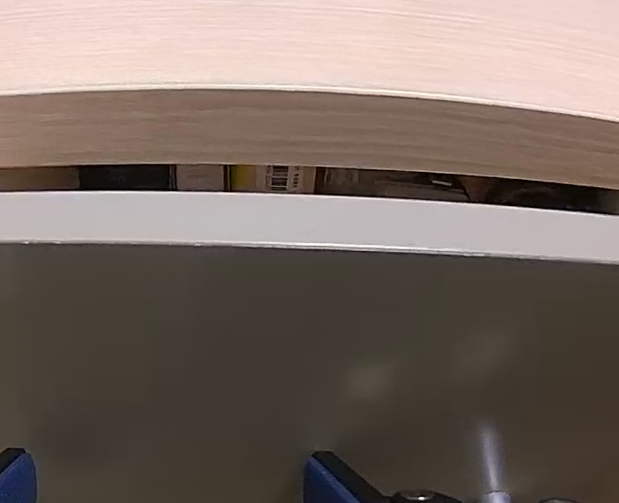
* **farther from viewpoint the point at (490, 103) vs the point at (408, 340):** the point at (490, 103)
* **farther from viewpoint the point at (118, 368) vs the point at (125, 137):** the point at (125, 137)
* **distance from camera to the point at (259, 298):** 12 cm
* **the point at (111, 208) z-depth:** 11 cm
